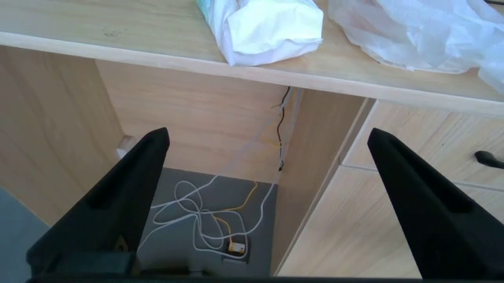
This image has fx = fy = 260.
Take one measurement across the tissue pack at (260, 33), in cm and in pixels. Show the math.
True size: about 12.4 cm
Endpoints: (213, 33), (321, 33)
Apparent size = 321 - 213 = 108 px
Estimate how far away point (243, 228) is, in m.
1.09
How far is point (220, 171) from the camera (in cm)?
120.3
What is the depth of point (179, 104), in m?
0.94
